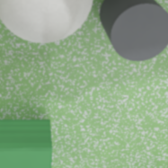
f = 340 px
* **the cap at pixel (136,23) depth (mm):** 140
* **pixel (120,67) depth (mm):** 180
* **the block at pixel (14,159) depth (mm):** 170
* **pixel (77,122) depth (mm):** 195
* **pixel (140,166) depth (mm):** 218
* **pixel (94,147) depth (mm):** 206
